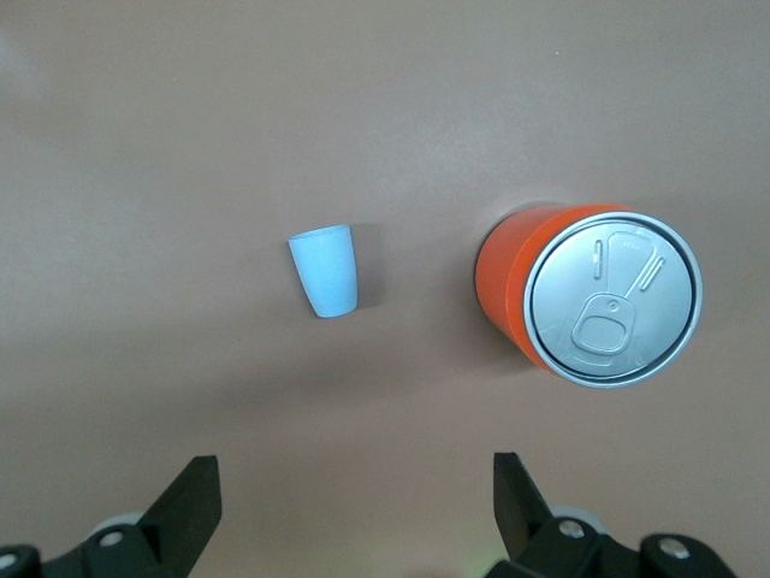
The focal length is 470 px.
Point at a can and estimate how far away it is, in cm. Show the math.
Location: (592, 288)
Edge pixels: (588, 205), (588, 385)
Size in pixels = 385 − 205 = 180 px
Actual size ≈ 17.0 cm
Distance = focal length × actual size ÷ size in pixels = 470 × 17.0 ÷ 180 = 44.4 cm
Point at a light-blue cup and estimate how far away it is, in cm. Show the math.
Location: (321, 252)
Edge pixels: (318, 229), (336, 316)
Size in pixels = √((336 − 318)² + (316 − 229)²) = 89 px
Actual size ≈ 11.4 cm
Distance = focal length × actual size ÷ size in pixels = 470 × 11.4 ÷ 89 = 60.2 cm
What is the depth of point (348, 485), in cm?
68.0
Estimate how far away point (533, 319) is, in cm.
43.2
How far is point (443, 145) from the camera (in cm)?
59.4
